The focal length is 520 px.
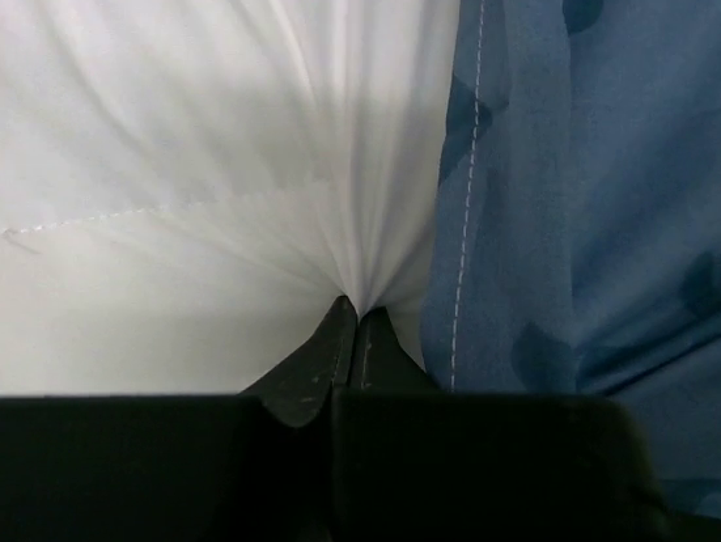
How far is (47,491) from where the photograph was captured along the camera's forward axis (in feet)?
0.096

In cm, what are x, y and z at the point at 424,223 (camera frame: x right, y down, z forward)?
(1.9, -1.4, 15.1)

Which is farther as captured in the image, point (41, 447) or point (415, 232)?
point (415, 232)

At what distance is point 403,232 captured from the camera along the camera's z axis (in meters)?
0.151

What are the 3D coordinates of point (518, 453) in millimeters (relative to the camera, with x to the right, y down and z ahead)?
(9, 11, 29)

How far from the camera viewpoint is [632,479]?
0.028m

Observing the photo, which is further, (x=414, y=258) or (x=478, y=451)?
(x=414, y=258)

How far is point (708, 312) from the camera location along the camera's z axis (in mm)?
154

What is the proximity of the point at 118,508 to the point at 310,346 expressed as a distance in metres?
0.077

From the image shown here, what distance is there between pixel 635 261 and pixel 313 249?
3.85 inches

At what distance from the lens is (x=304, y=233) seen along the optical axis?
0.158 meters

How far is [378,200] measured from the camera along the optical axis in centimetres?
14.9

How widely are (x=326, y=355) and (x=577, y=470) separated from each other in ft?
0.243

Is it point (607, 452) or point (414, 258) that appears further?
point (414, 258)

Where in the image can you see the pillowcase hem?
(466, 203)

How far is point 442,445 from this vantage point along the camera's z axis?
0.098 feet

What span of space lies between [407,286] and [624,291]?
0.214ft

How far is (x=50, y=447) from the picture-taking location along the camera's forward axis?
31mm
